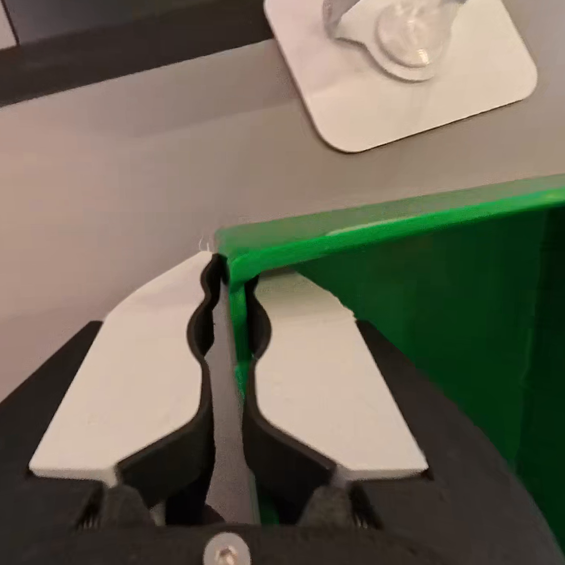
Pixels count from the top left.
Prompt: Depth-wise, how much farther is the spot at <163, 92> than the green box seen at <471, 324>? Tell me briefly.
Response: My estimate is 6.6cm.

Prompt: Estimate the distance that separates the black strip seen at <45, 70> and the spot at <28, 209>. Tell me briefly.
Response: Estimated: 11.4cm.

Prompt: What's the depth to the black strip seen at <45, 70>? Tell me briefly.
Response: Close to 28.4cm.

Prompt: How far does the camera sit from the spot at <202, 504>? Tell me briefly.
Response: The camera is 26.2cm from the spot at <202, 504>.

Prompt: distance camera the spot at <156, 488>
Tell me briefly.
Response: 6.7cm, roughly.

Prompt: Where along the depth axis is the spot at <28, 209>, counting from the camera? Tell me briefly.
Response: I'd estimate 26.3cm.

